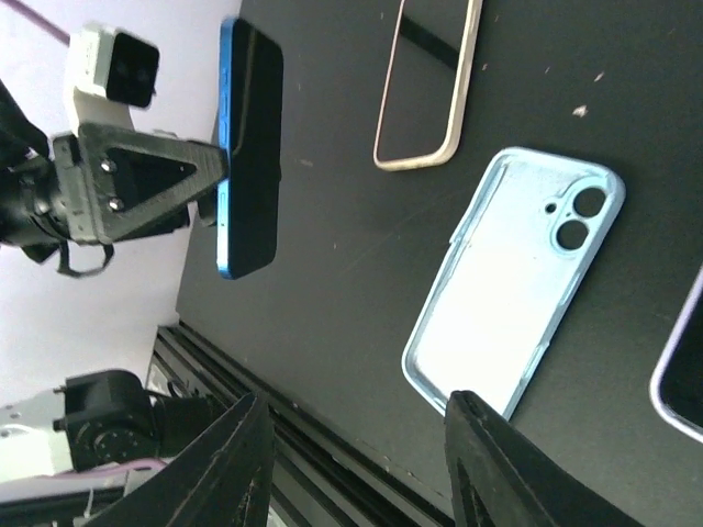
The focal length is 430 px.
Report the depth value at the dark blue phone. Roughly 0.230 m
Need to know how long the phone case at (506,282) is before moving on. Roughly 0.154 m
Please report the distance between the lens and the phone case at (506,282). Roughly 0.235 m
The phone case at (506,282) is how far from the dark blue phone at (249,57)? Roughly 0.185 m
